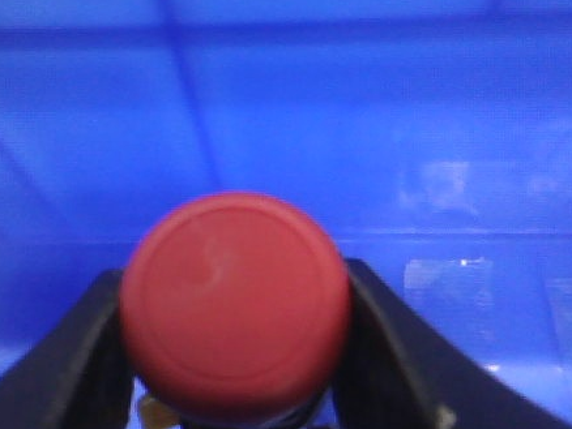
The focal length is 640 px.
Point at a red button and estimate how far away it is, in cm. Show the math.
Pixel: (237, 300)
Edges: (235, 193), (235, 425)
Size in pixels = 425 - 193 = 232 px
Physical size ≈ 3.6 cm
Distance from the camera = focal length · physical size / size in pixels = 640 · 3.6 / 232 = 9.9 cm
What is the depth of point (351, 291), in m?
0.101
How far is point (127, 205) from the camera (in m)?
0.217
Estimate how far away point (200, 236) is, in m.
0.103
